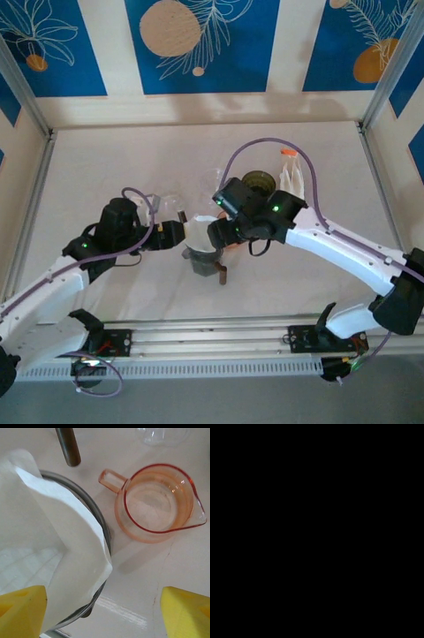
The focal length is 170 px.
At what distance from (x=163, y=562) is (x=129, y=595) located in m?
0.074

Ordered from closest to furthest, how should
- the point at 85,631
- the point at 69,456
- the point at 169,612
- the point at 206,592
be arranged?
the point at 169,612, the point at 69,456, the point at 206,592, the point at 85,631

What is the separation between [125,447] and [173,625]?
26.1 cm

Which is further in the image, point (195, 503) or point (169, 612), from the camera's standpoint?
point (195, 503)

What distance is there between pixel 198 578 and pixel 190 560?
2.8cm

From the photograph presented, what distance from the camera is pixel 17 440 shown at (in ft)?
0.958

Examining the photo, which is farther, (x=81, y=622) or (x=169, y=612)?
(x=81, y=622)

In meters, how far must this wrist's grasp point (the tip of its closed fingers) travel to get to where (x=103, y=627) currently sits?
0.216

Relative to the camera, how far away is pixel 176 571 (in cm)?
26.2

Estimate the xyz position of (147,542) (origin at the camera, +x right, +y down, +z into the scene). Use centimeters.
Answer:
(6.6, 1.5, 26.7)

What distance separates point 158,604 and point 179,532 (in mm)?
116

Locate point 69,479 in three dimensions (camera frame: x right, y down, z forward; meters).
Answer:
(-0.056, -0.085, 0.273)

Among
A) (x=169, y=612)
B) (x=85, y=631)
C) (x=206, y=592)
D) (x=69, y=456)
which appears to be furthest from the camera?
(x=85, y=631)

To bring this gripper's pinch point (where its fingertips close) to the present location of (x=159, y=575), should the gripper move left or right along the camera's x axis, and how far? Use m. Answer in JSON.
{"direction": "right", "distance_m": 0.084}

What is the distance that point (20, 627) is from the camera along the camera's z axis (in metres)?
0.066

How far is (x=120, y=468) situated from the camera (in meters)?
0.272

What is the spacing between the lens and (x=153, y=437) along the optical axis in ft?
0.873

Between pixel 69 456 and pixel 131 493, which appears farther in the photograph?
pixel 131 493

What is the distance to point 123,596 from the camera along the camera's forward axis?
0.889ft

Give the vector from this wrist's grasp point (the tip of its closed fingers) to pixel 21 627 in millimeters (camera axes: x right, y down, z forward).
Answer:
(-32, 4, -28)

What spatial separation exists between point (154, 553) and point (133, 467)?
5.44 inches

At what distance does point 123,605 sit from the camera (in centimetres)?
27.1

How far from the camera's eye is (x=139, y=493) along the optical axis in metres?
0.269

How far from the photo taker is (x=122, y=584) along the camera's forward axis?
271mm

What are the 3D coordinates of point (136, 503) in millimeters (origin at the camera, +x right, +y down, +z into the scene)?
(49, -47, 269)

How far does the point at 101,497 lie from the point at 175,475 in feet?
0.386

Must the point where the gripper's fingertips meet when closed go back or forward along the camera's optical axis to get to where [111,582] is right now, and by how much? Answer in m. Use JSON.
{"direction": "forward", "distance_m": 0.179}
